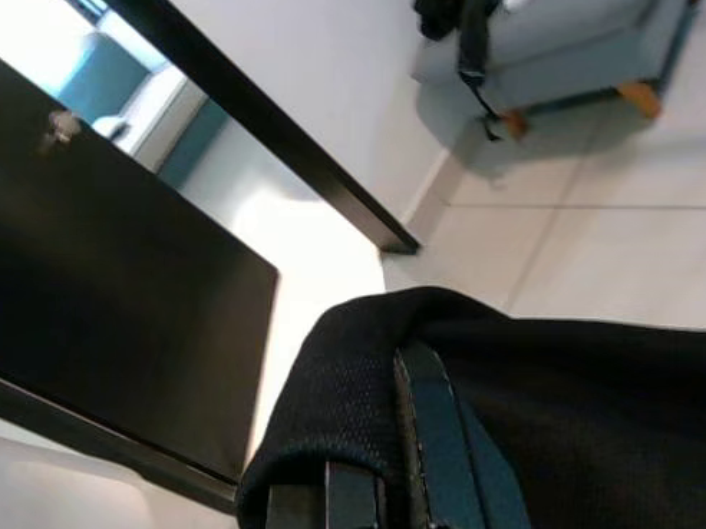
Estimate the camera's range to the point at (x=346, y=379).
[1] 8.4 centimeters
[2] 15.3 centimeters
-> [1]
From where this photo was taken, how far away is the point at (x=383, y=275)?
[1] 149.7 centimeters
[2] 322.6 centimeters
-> [1]
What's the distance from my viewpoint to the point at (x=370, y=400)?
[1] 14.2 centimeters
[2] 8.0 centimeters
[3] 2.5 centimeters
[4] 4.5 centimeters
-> [2]
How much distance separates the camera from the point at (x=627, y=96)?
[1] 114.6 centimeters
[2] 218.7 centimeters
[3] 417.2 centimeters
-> [1]
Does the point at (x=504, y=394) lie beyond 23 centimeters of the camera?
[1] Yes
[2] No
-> [2]
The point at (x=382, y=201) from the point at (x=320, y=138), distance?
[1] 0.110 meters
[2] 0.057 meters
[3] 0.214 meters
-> [3]
